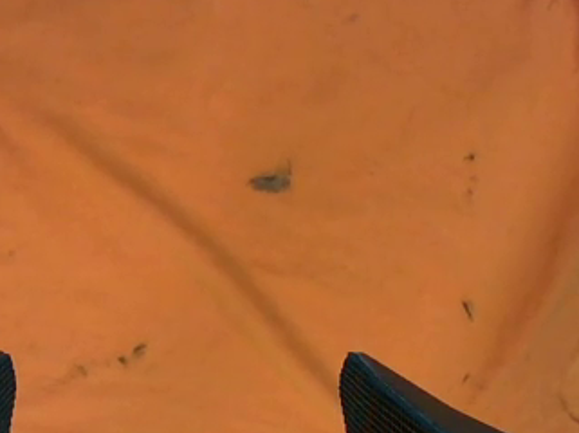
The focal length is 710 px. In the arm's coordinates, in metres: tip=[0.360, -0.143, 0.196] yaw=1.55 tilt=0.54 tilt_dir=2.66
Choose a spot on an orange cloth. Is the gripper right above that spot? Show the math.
Orange cloth: pixel (208, 116)
Where the gripper would land: (72, 169)
Error right in the image ≈ 0.062 m
Error up in the image ≈ 0.020 m
Image right, in the arm's axes = (cos(yaw), sin(yaw)) = (cos(1.55), sin(1.55)) = (0.021, 1.000)
Image up, in the arm's axes = (-sin(yaw), cos(yaw)) = (-1.000, 0.021)
Move = error right · image right + error up · image up = 0.062 · (0.021, 1.000) + 0.020 · (-1.000, 0.021) = (-0.019, 0.062) m
New position = tip + move = (0.360, -0.143) + (-0.019, 0.062) = (0.341, -0.081) m
Length of the move = √((-0.019)² + 0.062²) = 0.065 m
Lined up (within 0.02 m)? 0.065 ≥ 0.02, so no
